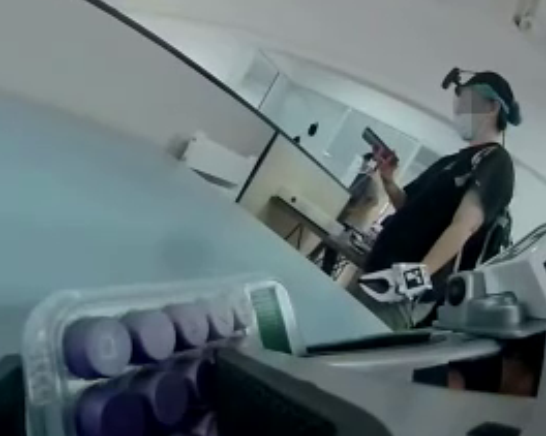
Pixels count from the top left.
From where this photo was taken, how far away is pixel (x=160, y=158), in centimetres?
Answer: about 69.0 centimetres
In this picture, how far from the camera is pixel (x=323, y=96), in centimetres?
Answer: about 544.0 centimetres
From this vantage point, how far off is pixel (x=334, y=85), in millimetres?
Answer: about 5109 millimetres
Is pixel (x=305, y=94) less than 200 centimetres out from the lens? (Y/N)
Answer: N
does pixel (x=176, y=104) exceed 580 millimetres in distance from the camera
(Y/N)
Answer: Y
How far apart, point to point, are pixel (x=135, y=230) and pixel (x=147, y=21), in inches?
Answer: about 231.3 inches
